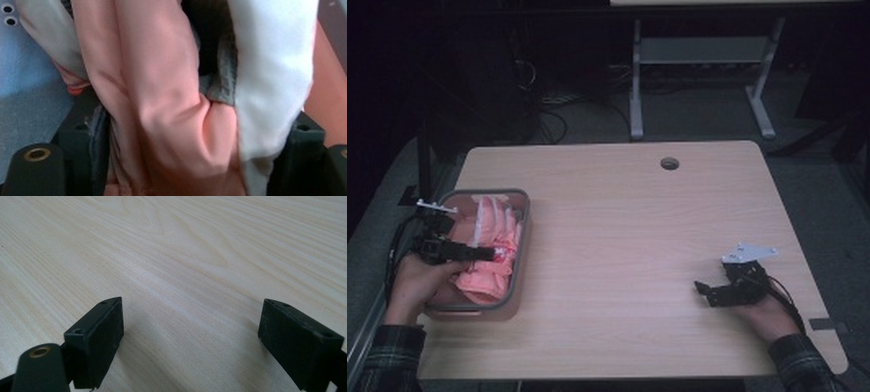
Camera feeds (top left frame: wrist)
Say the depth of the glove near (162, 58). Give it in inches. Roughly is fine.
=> 3
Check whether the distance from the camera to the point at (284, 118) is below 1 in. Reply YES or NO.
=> NO.
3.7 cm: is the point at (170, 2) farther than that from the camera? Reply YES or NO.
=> YES.
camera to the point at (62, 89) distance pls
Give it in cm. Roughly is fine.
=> 15
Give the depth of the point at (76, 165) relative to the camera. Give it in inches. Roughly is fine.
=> 3
